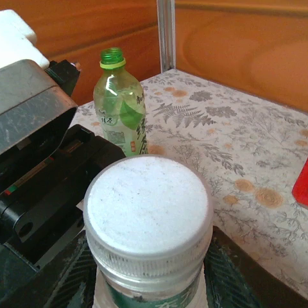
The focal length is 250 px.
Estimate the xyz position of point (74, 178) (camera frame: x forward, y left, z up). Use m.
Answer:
(0.133, 0.043, -0.013)

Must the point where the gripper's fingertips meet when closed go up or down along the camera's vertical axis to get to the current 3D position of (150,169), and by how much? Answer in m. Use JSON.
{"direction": "up", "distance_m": 0.028}

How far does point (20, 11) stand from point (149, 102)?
1.177 feet

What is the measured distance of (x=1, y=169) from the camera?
0.297ft

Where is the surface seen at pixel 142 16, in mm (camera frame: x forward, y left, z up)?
(752, 34, 415)

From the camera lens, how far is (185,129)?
54.1 centimetres

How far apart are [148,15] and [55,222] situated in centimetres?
76.9

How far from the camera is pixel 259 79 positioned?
652 millimetres

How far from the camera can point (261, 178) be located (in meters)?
0.411

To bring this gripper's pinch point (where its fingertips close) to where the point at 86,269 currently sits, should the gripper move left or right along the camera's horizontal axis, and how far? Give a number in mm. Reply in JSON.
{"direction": "left", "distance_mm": 20}

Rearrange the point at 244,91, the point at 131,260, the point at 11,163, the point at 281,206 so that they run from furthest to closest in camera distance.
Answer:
the point at 244,91
the point at 281,206
the point at 11,163
the point at 131,260

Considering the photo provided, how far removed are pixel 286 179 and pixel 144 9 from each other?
629 mm

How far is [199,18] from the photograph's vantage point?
28.06 inches

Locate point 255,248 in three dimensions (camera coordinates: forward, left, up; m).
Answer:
(0.318, -0.128, -0.120)

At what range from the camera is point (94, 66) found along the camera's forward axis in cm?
72.1

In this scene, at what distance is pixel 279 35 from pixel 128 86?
0.451 metres

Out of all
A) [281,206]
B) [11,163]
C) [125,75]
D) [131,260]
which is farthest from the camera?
[281,206]

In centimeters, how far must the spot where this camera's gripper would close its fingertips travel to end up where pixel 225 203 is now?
30.4

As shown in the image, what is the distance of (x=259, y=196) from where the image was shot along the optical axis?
382 mm

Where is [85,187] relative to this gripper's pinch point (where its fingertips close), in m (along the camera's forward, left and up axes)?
(0.051, 0.039, 0.013)

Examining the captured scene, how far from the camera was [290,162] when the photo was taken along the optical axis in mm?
435

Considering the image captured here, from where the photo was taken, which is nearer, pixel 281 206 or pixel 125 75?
pixel 125 75

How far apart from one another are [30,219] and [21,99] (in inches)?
2.57

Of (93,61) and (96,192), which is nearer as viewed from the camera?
(96,192)

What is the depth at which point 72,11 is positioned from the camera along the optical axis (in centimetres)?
61.6

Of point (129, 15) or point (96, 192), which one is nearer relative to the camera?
point (96, 192)
